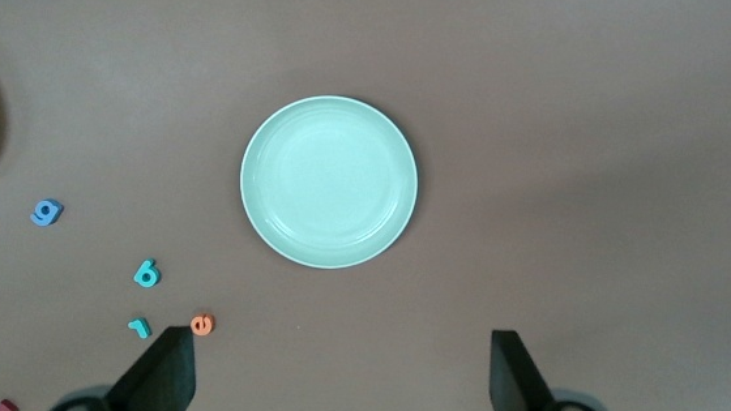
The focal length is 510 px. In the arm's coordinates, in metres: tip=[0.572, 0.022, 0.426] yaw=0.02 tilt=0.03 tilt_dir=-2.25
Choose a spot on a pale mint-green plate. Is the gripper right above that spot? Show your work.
Pale mint-green plate: at (329, 174)
Going straight down, the gripper lands at: (373, 159)
Gap right in the picture ≈ -0.050 m
Gap up in the picture ≈ -0.016 m
Picture right, in the arm's axes = (cos(yaw), sin(yaw)) = (cos(0.02), sin(0.02)) = (1.000, 0.020)
Picture up, in the arm's axes = (-sin(yaw), cos(yaw)) = (-0.020, 1.000)
Move = gap right × picture right + gap up × picture up = -0.050 × (1.000, 0.020) + (-0.016) × (-0.020, 1.000) = (-0.050, -0.017) m
New position = tip + move = (0.572, 0.022) + (-0.050, -0.017) = (0.522, 0.005) m
Length of the move = √((-0.050)² + (-0.017)²) = 0.053 m
Lined up (within 0.02 m)? 0.053 ≥ 0.02, so no
